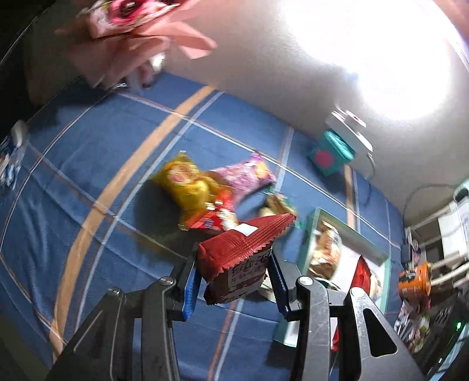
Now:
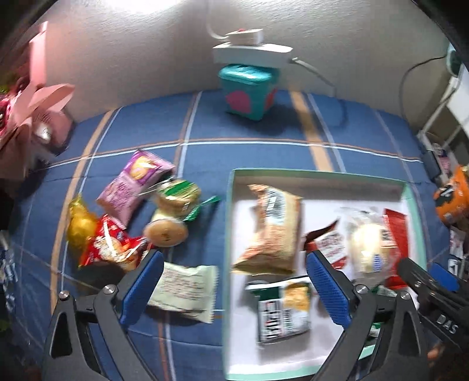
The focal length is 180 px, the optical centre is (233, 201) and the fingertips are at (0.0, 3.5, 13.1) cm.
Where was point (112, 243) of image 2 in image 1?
[234, 220]
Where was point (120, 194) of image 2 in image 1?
[243, 182]
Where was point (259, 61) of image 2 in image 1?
[352, 144]
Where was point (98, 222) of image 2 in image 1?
[212, 193]
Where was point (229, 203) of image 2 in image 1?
[315, 228]
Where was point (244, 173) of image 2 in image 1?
[323, 213]
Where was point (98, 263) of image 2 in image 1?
[213, 232]
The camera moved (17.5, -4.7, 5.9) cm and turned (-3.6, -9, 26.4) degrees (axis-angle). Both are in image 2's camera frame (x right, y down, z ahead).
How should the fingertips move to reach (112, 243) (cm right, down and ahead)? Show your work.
In image 1: (234, 220)
Lens distortion: too large to triangulate
Depth by eye ≈ 16.2 cm
Right of the camera ≈ -13.3 cm
Down from the camera ≈ 4.6 cm
Offset = (right, down, depth) - fingertips = (-13.3, 4.6, 16.2) - (0.0, 3.5, 13.1) = (-13.3, 1.1, 3.1) cm
Between the fingers? no
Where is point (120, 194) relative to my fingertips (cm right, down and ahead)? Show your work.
In image 1: (243, 182)
Lens distortion: too large to triangulate
Depth by eye ≈ 19.2 cm
Right of the camera ≈ -14.0 cm
Down from the camera ≈ -0.8 cm
Offset = (right, down, depth) - fingertips = (-14.0, -0.8, 19.2) - (0.0, 3.5, 13.1) = (-14.0, -4.3, 6.1) cm
Between the fingers? no
